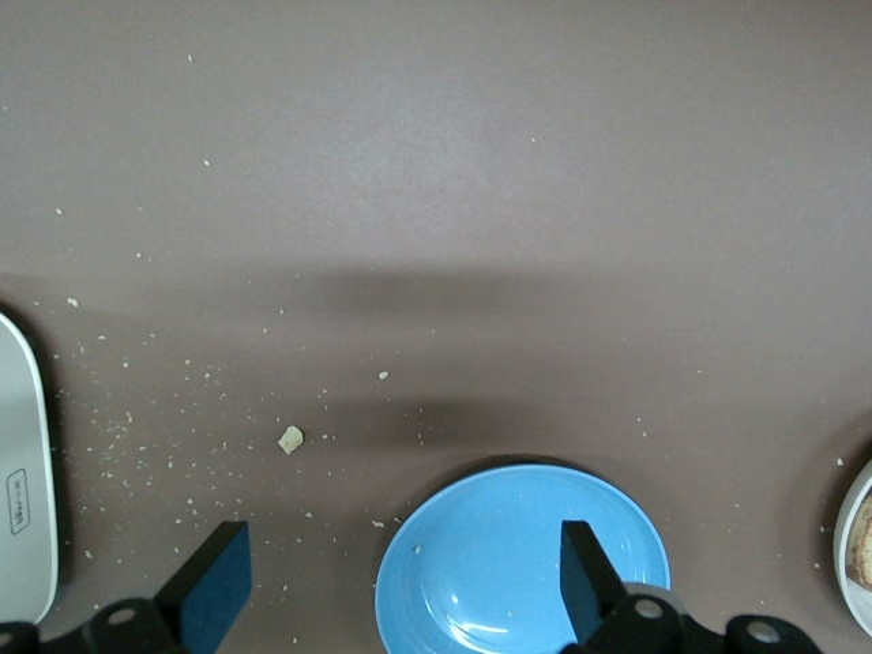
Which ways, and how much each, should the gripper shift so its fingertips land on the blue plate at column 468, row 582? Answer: 0.029 m right / 0.130 m down / 0.193 m forward
